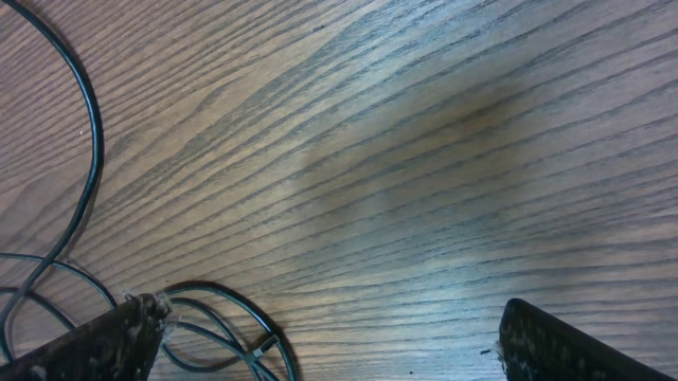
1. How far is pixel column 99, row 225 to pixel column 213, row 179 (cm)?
10.4
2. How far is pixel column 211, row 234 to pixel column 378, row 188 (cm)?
10.7
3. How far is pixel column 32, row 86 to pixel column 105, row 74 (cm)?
6.1
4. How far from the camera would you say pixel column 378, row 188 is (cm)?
16.9
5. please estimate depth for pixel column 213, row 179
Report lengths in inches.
7.7
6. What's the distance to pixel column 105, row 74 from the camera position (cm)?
19.6
